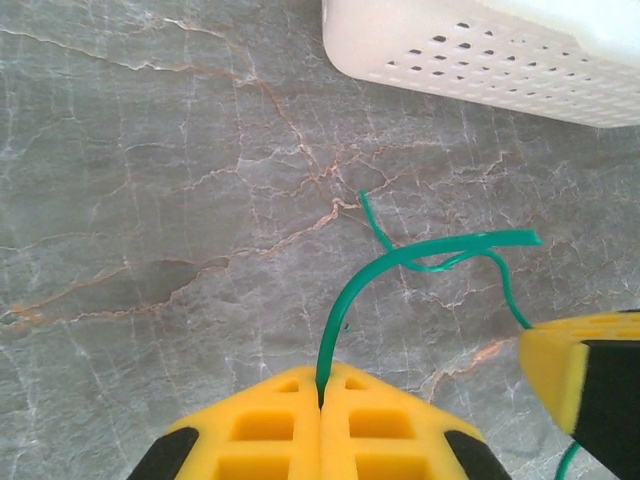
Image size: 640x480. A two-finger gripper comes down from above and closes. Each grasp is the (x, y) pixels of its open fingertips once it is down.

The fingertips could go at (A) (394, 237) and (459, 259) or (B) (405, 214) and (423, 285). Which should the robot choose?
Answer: B

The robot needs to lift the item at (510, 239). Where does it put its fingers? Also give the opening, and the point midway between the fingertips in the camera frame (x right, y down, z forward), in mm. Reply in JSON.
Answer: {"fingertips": [[421, 209], [434, 288]], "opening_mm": 27, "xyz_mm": [38, 3, 133]}

